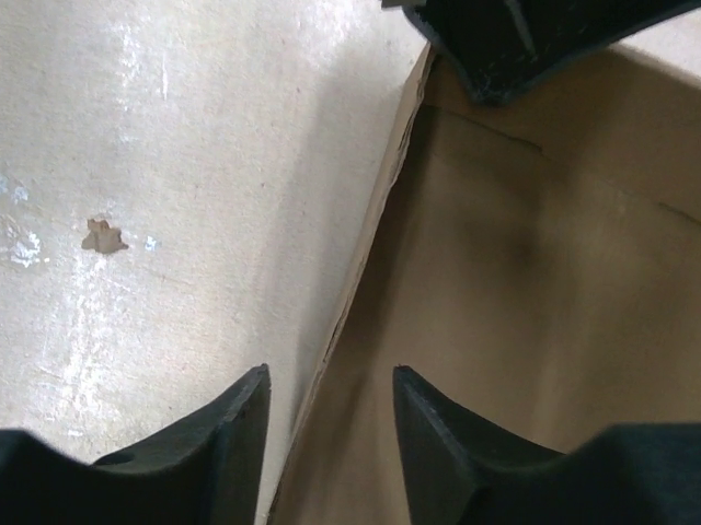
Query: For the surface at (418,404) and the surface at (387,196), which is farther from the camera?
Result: the surface at (387,196)
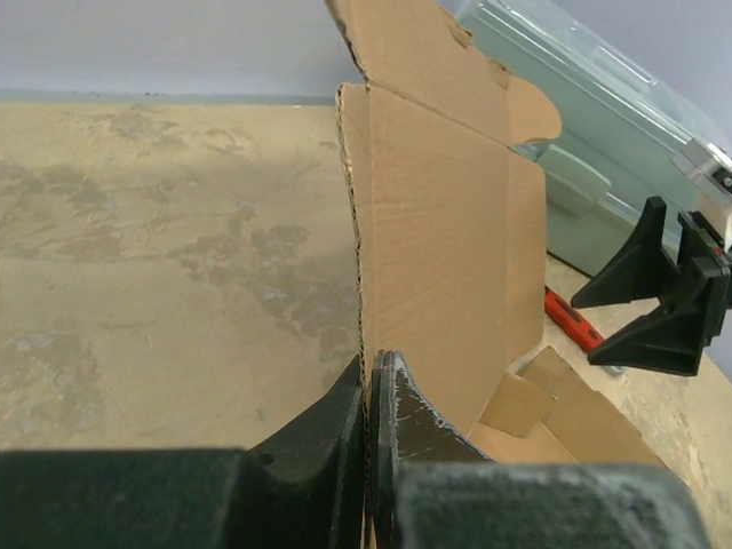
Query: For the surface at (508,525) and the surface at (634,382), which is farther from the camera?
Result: the surface at (634,382)
